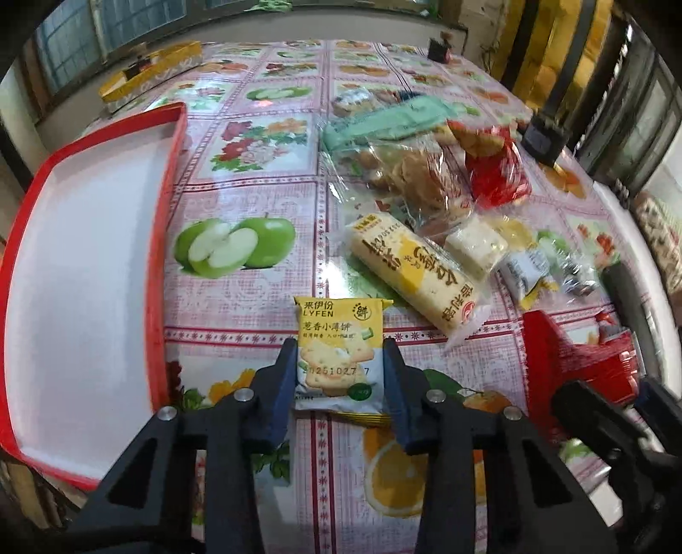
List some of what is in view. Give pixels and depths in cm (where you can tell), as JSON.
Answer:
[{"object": "long yellow biscuit pack", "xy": [414, 273], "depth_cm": 13.4}, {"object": "small yellow cracker packet", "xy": [339, 347], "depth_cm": 11.3}, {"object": "red-rimmed white tray", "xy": [169, 179], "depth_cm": 13.8}, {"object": "green packet", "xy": [384, 124], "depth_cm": 19.0}, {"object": "yellow box", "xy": [149, 79]}]

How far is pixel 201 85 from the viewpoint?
26.3 centimetres

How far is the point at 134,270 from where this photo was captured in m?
0.13

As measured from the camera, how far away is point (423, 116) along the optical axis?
0.19 meters

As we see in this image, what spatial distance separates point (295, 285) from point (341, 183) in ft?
0.30

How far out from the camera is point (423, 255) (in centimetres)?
14.0

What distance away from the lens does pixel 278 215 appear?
0.565 feet

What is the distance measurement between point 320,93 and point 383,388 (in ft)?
1.09

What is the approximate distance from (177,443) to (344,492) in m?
0.08

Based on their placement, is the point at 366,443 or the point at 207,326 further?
the point at 207,326

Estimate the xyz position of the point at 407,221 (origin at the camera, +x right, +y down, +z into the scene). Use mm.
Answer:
(47, -41, 171)

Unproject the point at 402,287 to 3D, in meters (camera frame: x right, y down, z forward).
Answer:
(0.034, 0.003, 0.136)

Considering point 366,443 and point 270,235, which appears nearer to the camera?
point 366,443

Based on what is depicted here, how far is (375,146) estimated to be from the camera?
0.604 feet

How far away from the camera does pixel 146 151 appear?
0.578 ft

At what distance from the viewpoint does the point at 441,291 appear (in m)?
0.13

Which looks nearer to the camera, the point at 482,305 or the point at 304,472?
the point at 304,472

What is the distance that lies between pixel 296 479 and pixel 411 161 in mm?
191
